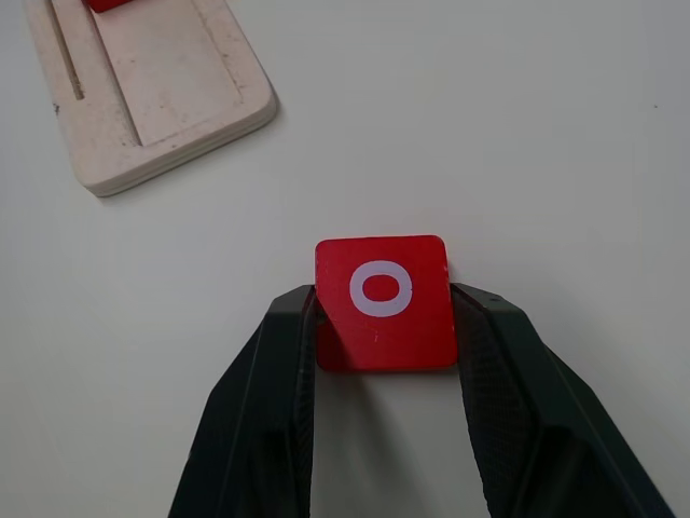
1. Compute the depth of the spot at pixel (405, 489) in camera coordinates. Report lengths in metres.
0.099m
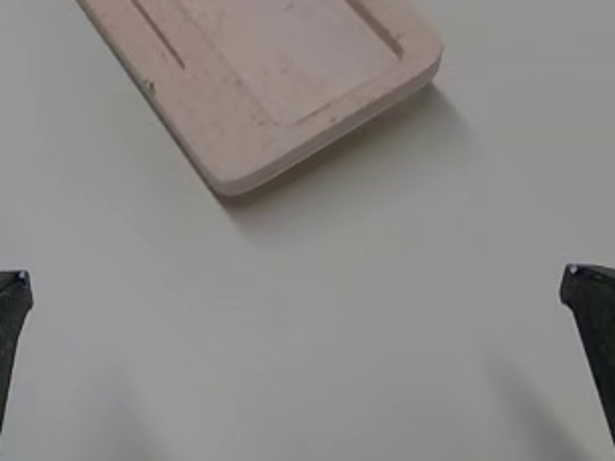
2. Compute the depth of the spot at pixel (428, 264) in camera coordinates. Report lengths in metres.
0.183m
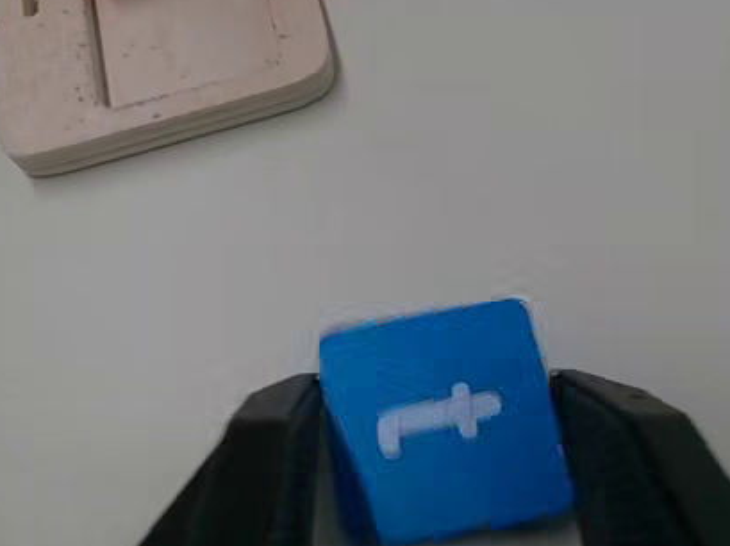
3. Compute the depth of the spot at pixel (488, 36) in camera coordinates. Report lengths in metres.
0.143m
